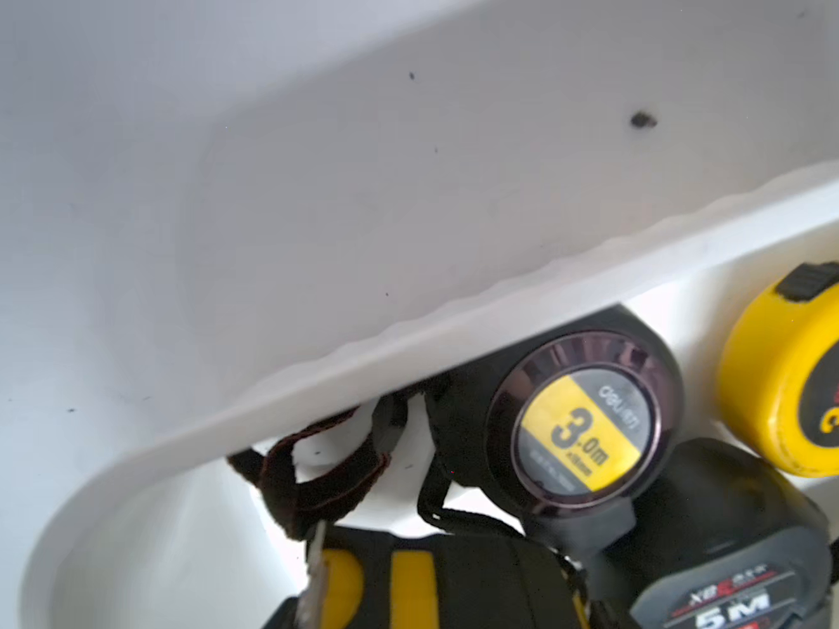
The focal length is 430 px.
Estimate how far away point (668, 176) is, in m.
0.122
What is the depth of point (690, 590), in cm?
11.3
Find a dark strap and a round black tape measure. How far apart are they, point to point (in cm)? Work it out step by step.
Dark strap: pixel (326, 498), depth ≈ 13.0 cm
Round black tape measure: pixel (554, 418), depth ≈ 9.9 cm
Gap across the image ≈ 6.7 cm
Depth gap = 13.0 - 9.9 = 3.1 cm
Total distance = √(gap across the image² + depth gap²) = √(6.7² + 3.1²) = 7.4 cm
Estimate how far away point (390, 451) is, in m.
0.134
